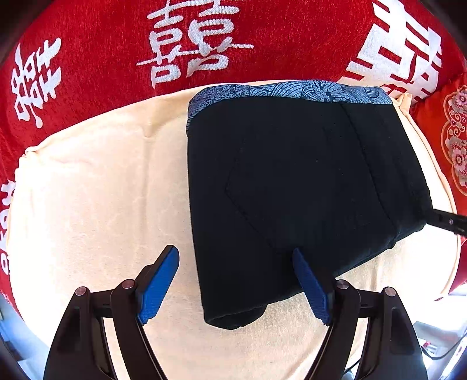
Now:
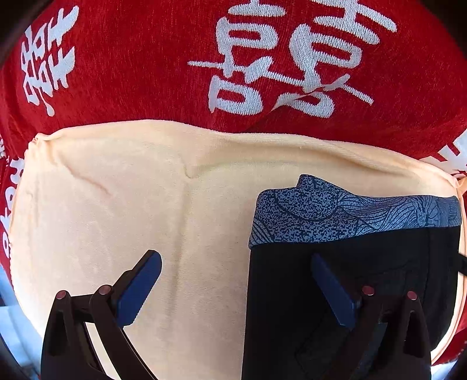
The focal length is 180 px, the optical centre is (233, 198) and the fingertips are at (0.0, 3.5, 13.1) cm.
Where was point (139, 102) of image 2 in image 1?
[108, 98]
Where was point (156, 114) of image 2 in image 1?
[120, 103]
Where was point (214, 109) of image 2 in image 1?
[155, 85]
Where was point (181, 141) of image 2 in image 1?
[138, 113]
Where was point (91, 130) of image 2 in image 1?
[74, 128]
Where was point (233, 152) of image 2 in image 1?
[173, 107]
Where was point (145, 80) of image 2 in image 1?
[110, 82]
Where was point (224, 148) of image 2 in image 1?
[166, 106]
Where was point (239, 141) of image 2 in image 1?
[173, 97]
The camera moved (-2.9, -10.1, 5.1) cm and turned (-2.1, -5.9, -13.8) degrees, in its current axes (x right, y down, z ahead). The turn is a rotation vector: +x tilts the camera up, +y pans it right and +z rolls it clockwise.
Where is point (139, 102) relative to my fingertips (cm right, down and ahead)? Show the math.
Match in image 1: (108, 98)
Lens distortion: too large to triangulate
Depth by eye ≈ 16.1 cm
Right of the camera ≈ -10.6 cm
Down from the camera ≈ -10.9 cm
Offset = (right, down, depth) − fingertips = (-10.6, -10.9, 16.1) − (0.0, 3.5, 13.1) = (-10.6, -14.4, 3.0) cm
Between the fingers? no
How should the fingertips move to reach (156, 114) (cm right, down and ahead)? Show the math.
Match in image 1: (120, 103)
Lens distortion: too large to triangulate
Depth by eye ≈ 17.3 cm
Right of the camera ≈ -8.6 cm
Down from the camera ≈ -9.5 cm
Offset = (right, down, depth) − fingertips = (-8.6, -9.5, 17.3) − (0.0, 3.5, 13.1) = (-8.6, -13.0, 4.2) cm
Between the fingers? no
